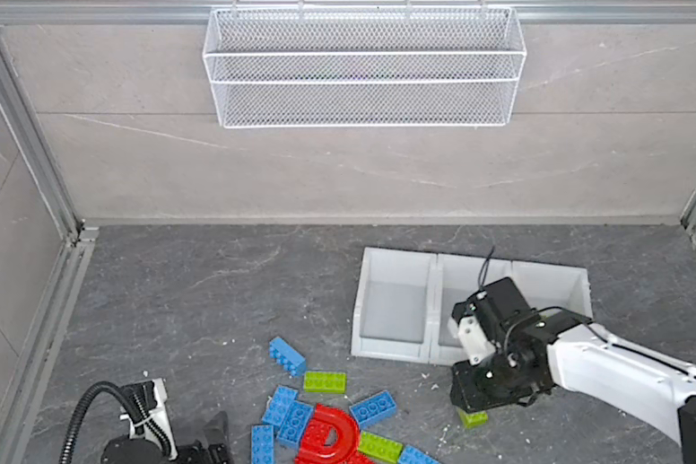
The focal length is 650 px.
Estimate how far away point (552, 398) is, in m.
1.001
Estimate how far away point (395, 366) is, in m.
1.034
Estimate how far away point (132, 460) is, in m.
0.622
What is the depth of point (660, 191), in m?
1.225
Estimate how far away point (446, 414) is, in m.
0.984
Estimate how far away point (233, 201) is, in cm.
123.2
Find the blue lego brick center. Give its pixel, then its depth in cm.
(376, 408), 96.5 cm
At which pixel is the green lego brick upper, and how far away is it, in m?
(331, 383), 1.004 m
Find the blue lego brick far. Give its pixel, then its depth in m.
(279, 349), 1.023 m
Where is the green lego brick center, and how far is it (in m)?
(376, 445), 0.937 m
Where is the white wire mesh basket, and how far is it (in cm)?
(301, 51), 93.5 cm
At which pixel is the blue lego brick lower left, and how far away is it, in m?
(261, 437), 0.935 m
